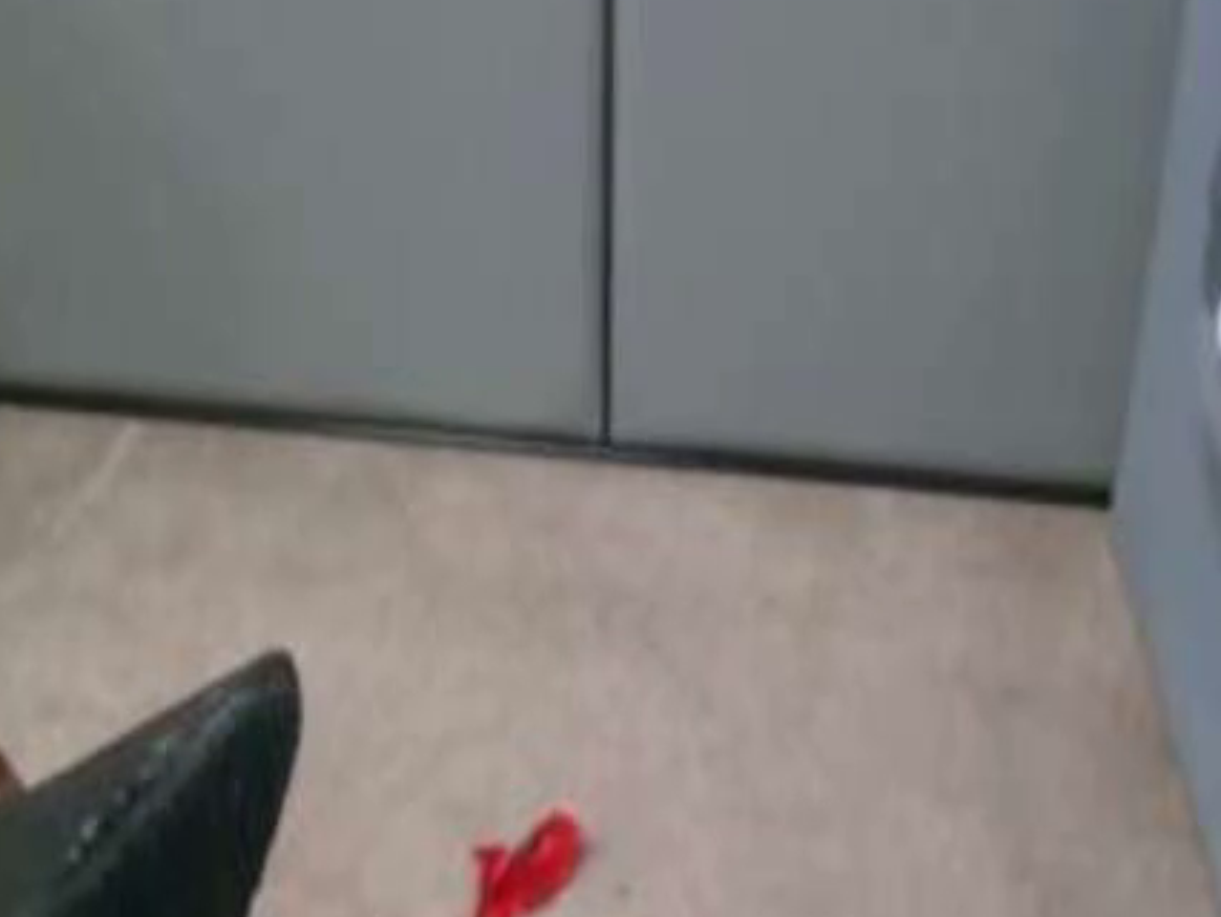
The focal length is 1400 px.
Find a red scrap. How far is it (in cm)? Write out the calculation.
Pixel: (523, 875)
Edge pixels: (478, 895), (583, 843)
Size in the image = √((583 − 478)² + (895 − 843)²) = 117 px
Actual size ≈ 6.3 cm
Depth = focal length × actual size ÷ size in the image = 1400 × 6.3 ÷ 117 = 75.4 cm
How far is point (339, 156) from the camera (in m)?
1.10
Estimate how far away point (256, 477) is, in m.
1.10
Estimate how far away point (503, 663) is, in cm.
95.6
